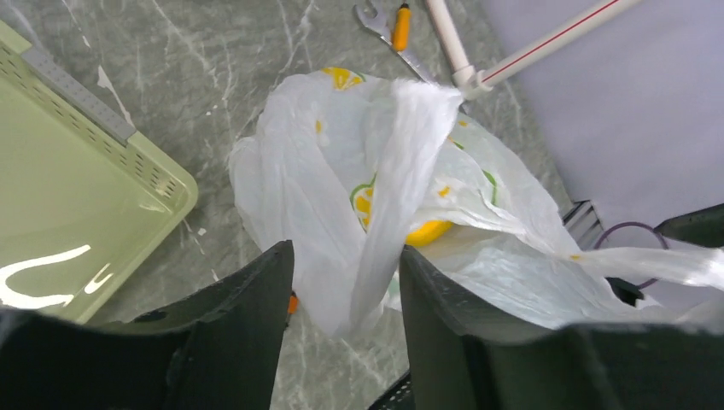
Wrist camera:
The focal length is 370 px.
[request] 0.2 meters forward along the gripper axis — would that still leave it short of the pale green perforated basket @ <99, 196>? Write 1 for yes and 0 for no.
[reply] 0
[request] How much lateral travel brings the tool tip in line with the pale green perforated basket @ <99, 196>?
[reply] About 22.0 centimeters left.
